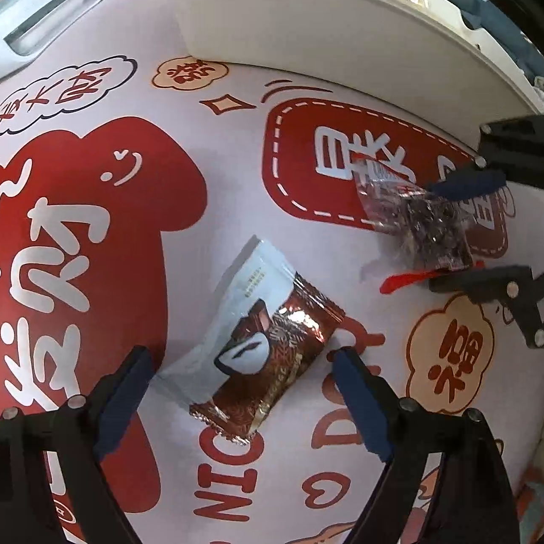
Prompt: I'd like the distance from the camera to the brown-and-white chocolate wrapper.
[a] 8.1 cm [b] 11.4 cm
Response: [b]

Prompt: Is the brown-and-white chocolate wrapper more than 2 cm in width?
[a] Yes [b] No
Response: [a]

